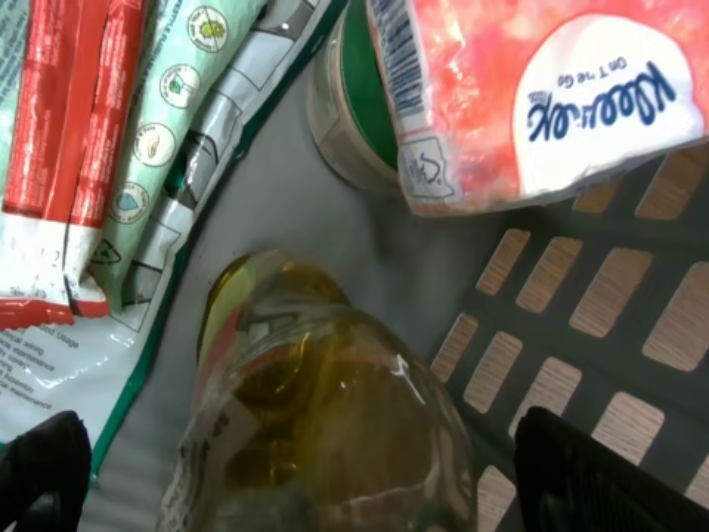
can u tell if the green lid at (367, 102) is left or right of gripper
Right
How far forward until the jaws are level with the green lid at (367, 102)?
Approx. 0.056 m
